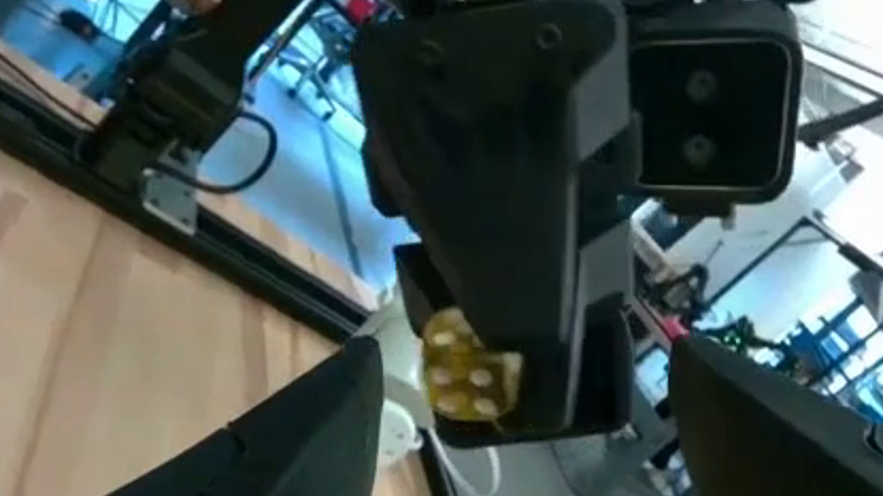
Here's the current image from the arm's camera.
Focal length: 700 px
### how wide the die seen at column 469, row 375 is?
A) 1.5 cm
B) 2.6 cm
A

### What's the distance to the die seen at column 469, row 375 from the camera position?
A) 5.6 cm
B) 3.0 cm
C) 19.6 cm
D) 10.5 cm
D

